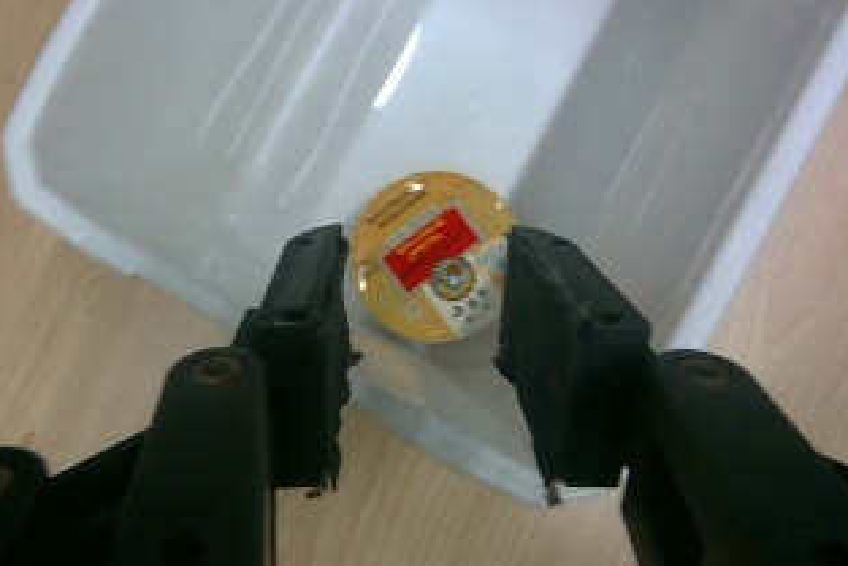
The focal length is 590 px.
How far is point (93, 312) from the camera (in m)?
0.284
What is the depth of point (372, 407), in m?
0.132
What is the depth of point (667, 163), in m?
0.256
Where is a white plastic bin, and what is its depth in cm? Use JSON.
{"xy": [204, 106], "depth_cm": 24.6}
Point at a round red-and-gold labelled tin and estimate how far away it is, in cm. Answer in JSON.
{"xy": [429, 253], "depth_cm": 22.9}
